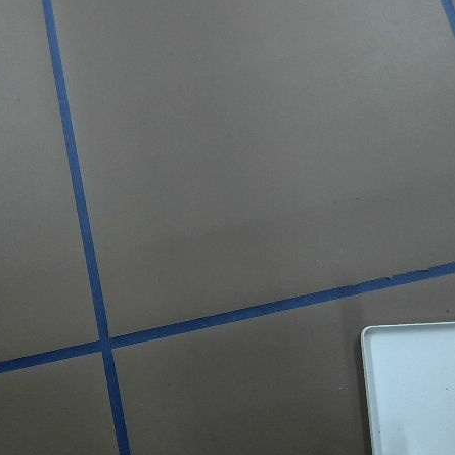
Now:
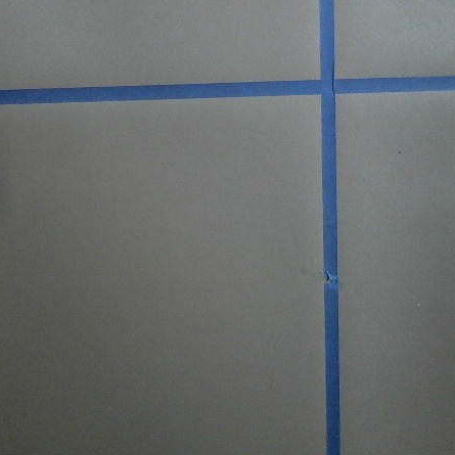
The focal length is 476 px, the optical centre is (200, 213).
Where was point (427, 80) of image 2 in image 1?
[180, 324]
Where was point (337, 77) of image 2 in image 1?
[112, 335]
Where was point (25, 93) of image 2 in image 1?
out of view
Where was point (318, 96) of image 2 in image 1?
[102, 351]
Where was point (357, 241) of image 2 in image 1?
out of view
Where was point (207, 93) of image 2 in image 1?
[20, 363]
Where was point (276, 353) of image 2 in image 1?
out of view
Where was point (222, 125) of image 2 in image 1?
[34, 385]
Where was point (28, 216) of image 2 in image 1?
out of view
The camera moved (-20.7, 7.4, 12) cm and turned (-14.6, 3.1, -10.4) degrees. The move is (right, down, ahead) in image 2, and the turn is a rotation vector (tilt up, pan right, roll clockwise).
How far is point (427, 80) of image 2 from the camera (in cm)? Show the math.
Match in image 1: (180, 324)
Lens distortion: small
Without the rotation = (180, 324) rotated by (14.6, -3.1, 10.4) degrees = (146, 194)
Shift in x = 146 − 427 = -281 px
Pixels from centre = 146 − 200 = -54 px
Depth = (focal length × move right − pixels from centre × move ahead) ÷ shift = (476 × (-20.7) − (-54) × 12) ÷ (-281) = (-9853.2 − (-648)) ÷ (-281) = -9205.2 ÷ (-281) = 32.8 cm
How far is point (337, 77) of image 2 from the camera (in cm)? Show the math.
Match in image 1: (112, 335)
Lens distortion: small
Without the rotation = (112, 335) rotated by (14.6, -3.1, 10.4) degrees = (78, 193)
Shift in x = 78 − 337 = -259 px
Pixels from centre = 78 − 200 = -122 px
Depth = (focal length × move right − pixels from centre × move ahead) ÷ shift = (476 × (-20.7) − (-122) × 12) ÷ (-259) = (-9853.2 − (-1464)) ÷ (-259) = -8389.2 ÷ (-259) = 32.4 cm
